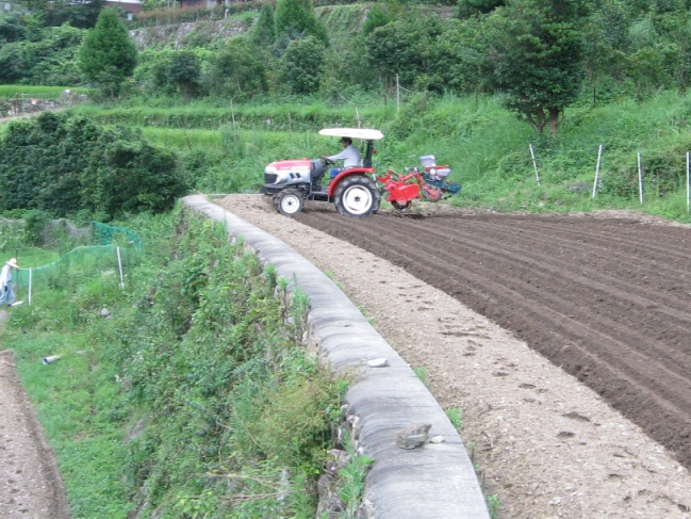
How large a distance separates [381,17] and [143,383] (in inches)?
1031

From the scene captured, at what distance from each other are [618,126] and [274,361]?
16352 mm

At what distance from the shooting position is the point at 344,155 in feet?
65.8

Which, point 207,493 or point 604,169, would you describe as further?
point 604,169

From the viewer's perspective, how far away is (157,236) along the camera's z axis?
72.8ft

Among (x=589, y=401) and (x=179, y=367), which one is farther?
(x=179, y=367)

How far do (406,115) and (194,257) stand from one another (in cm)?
1580

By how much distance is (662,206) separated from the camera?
19021 millimetres

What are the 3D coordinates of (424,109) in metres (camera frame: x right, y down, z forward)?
(2.18, -4.16, 29.73)

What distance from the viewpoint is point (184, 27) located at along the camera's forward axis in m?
57.0

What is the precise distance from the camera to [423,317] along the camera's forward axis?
32.5 feet

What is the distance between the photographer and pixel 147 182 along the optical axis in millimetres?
26843

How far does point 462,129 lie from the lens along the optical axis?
27.5 m

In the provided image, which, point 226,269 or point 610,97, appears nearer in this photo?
point 226,269

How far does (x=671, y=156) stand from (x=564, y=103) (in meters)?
3.88

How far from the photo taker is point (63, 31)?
169ft

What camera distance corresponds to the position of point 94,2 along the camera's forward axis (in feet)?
190

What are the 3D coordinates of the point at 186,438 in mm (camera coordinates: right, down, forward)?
(-1493, 1673, 10198)

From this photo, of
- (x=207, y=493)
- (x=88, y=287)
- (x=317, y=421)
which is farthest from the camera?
(x=88, y=287)

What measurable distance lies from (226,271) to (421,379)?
5.67 metres

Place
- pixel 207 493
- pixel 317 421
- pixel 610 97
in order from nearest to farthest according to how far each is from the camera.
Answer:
pixel 317 421 → pixel 207 493 → pixel 610 97

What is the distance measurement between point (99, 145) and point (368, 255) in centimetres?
1520

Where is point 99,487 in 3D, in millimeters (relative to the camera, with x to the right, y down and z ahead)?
(-2678, 2470, 11812)
